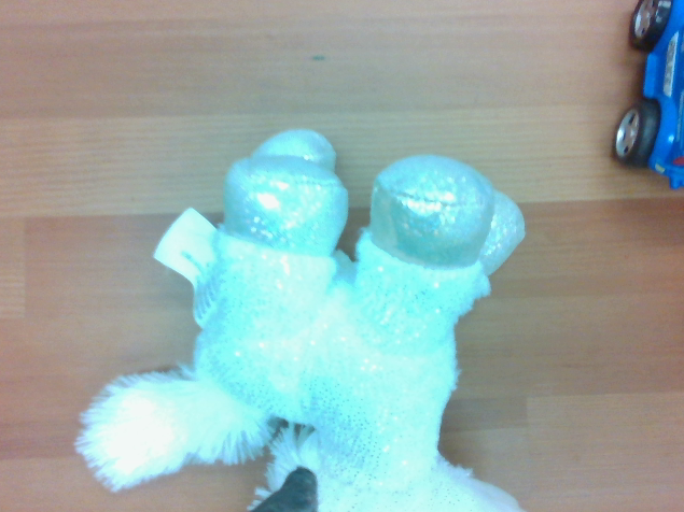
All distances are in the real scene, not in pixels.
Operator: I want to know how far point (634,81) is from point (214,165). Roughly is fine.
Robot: I get 195 mm.
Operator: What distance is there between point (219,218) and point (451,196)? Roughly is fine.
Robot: About 124 mm apart.
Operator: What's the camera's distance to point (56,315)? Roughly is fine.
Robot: It's about 282 mm away.
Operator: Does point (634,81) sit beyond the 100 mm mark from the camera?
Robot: Yes.
